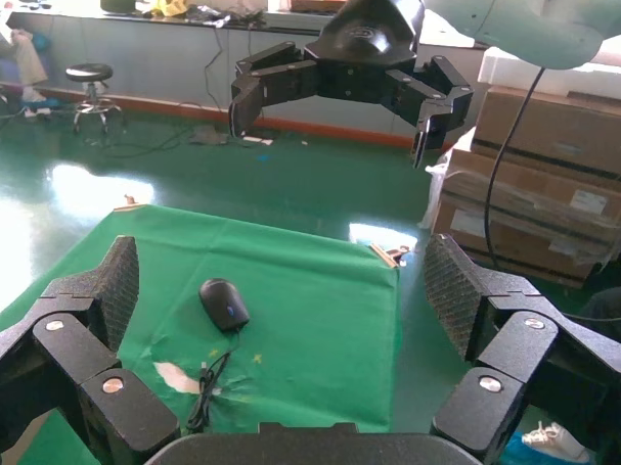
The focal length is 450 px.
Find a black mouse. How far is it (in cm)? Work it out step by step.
Position in the image: (222, 300)
Endpoints: (207, 313), (240, 296)
Span in pixels = sqrt((240 - 207)**2 + (313 - 296)**2) = 37 px
Real span ~ 5.9 cm
Distance from the camera = focal length * real span / span in pixels = 450 * 5.9 / 37 = 71.8 cm
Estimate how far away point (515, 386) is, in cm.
8.3
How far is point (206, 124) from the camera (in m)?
3.292
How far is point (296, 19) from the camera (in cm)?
281.9
